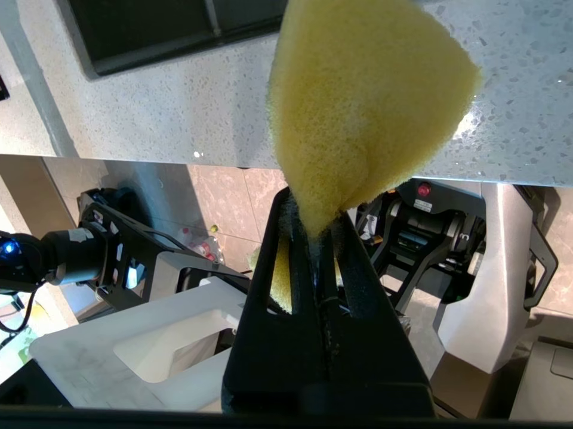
Question: I'd like the distance from the camera to point x=182, y=388.
Answer: The camera sees point x=182, y=388 at a depth of 30.9 cm.

Question: Let me know the depth of point x=197, y=191.
Answer: The depth of point x=197, y=191 is 197.8 cm.

Question: What's the distance from my viewpoint to point x=159, y=185?
Answer: The distance between the lens and point x=159, y=185 is 217.6 cm.

Question: I'd like the distance from the camera to point x=67, y=372.
Answer: Point x=67, y=372 appears at a camera distance of 28.5 cm.

Question: Which is farther out, point x=547, y=195 or point x=250, y=87?
Answer: From the camera's viewpoint, the farther of point x=547, y=195 and point x=250, y=87 is point x=547, y=195.

Question: How far is point x=473, y=342 from me, looking through this camera?
Answer: The range from the camera to point x=473, y=342 is 105.1 cm.

